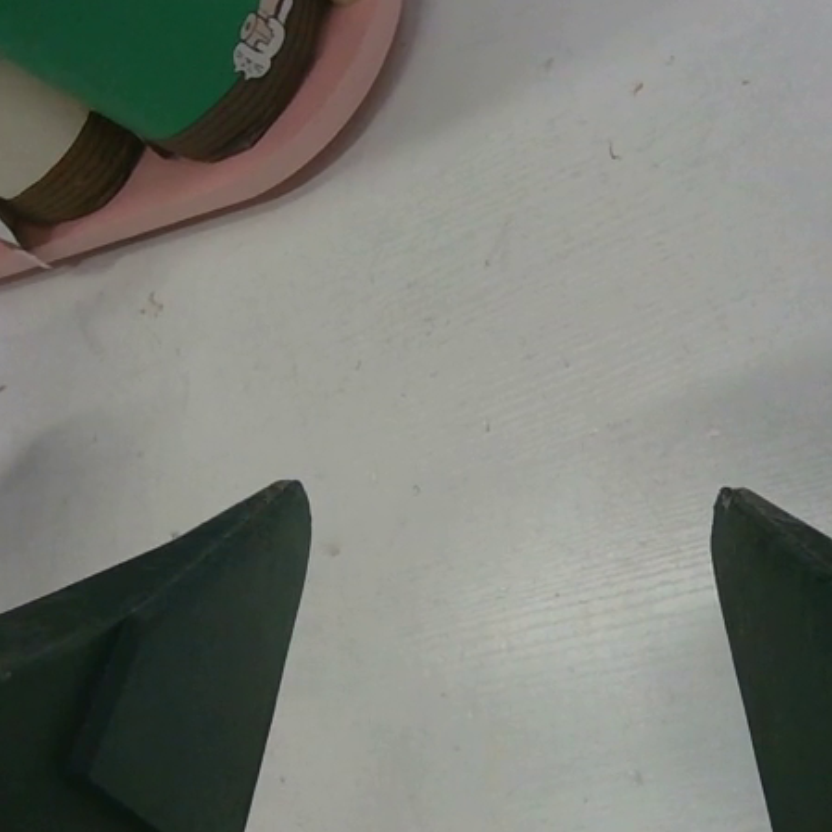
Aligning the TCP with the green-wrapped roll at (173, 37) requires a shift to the left.
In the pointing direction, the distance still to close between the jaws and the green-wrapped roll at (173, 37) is 233 mm.
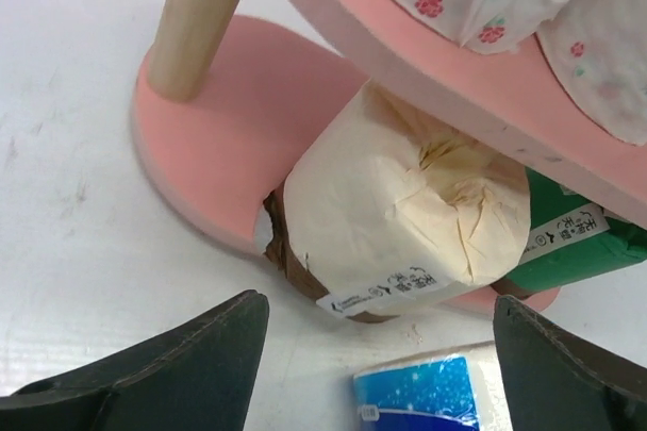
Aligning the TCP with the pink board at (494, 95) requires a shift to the right.
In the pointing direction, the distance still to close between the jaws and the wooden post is 143 mm.
